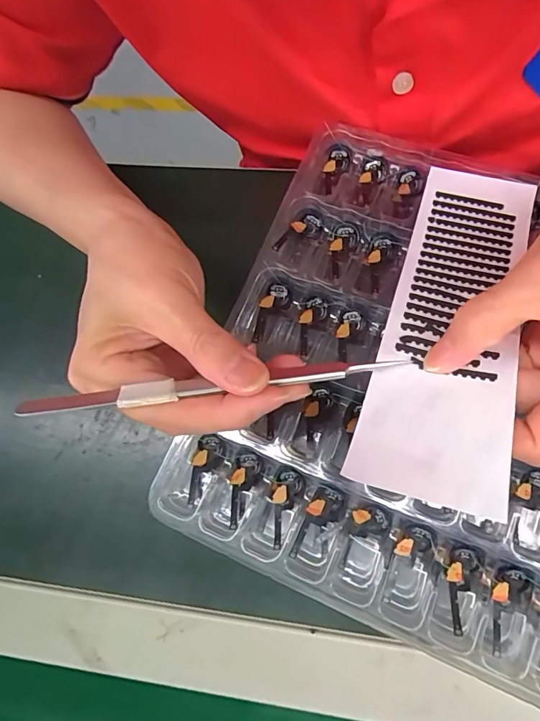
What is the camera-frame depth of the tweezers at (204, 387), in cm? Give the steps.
Edge pixels: (13, 412), (417, 359)
Physical size across the line of sight ~ 16.7 cm
Apparent size = sqrt((417 - 13)**2 + (412 - 359)**2) = 407 px
Focal length ~ 440 px
Depth = focal length * physical size / apparent size = 440 * 16.7 / 407 = 18.1 cm
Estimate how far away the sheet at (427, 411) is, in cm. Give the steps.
Edge pixels: (513, 180), (422, 500)
Physical size across the line of sight ~ 16.2 cm
Apparent size = sqrt((513 - 422)**2 + (500 - 180)**2) = 333 px
Depth = focal length * physical size / apparent size = 440 * 16.2 / 333 = 21.4 cm
